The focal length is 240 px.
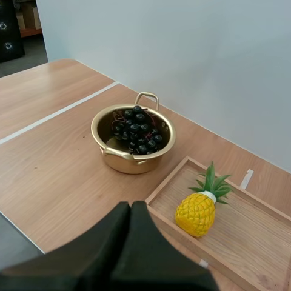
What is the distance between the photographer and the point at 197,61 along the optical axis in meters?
0.528

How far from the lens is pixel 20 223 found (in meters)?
0.371

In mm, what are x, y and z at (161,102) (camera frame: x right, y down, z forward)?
(44, -119, 658)

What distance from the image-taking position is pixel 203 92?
55.9 cm

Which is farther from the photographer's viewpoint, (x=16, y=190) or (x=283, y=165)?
(x=283, y=165)

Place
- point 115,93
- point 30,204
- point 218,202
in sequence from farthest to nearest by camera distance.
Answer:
point 115,93 → point 218,202 → point 30,204

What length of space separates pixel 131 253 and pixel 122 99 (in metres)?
0.611

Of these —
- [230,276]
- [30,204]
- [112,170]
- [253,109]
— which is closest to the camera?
[230,276]

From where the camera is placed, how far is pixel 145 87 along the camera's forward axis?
26.15 inches

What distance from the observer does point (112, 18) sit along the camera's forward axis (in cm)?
60.9

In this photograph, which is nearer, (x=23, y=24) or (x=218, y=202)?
(x=218, y=202)

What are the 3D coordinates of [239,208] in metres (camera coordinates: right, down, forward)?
(0.177, 0.118, 0.429)

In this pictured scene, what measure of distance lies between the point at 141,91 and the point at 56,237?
0.451m

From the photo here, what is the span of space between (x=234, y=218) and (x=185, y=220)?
12.0 cm

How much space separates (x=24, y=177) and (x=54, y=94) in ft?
0.908

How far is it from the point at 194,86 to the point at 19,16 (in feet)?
7.349

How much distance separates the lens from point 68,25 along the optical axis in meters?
0.720

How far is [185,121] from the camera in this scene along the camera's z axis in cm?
61.8

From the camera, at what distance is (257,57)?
446mm

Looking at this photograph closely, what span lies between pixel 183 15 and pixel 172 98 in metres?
0.201

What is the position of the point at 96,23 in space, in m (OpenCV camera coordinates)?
(-0.134, -0.333, 0.651)

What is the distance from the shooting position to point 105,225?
0.282 feet
